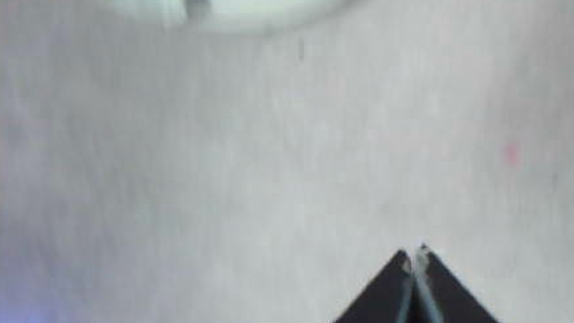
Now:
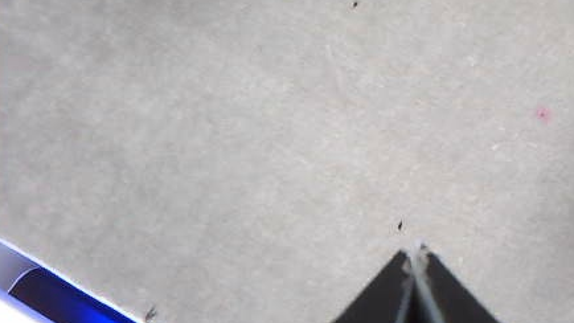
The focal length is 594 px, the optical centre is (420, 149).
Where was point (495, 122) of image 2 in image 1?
[463, 166]
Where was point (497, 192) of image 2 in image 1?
[470, 240]
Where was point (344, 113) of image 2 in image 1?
[306, 171]
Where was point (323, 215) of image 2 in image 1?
[292, 283]
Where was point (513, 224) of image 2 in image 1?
[488, 271]
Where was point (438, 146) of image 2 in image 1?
[407, 197]
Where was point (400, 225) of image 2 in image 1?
hidden
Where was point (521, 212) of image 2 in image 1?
[495, 258]
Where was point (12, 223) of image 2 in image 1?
out of view
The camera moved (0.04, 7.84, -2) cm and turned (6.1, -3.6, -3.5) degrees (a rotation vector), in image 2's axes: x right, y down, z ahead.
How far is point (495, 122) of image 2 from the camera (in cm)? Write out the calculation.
Match in image 1: (463, 166)
Lens distortion: small
Without the rotation = (463, 166) rotated by (-6.1, 3.6, 3.5) degrees = (498, 234)
Shift in y = 234 - 122 = 112 px
Pixels from centre = 234 - 149 = 85 px
Depth = (focal length * move down - pixels from centre * move ahead) / shift = (594 * 7.84 - 85 * (-2)) / 112 = (4656.96 - (-170)) / 112 = 4826.96 / 112 = 43.1 cm
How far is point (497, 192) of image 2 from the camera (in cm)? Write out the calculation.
Match in image 1: (470, 240)
Lens distortion: small
Without the rotation = (470, 240) rotated by (-6.1, 3.6, 3.5) degrees = (502, 311)
Shift in y = 311 - 192 = 119 px
Pixels from centre = 311 - 149 = 162 px
Depth = (focal length * move down - pixels from centre * move ahead) / shift = (594 * 7.84 - 162 * (-2)) / 119 = (4656.96 - (-324)) / 119 = 4980.96 / 119 = 41.9 cm
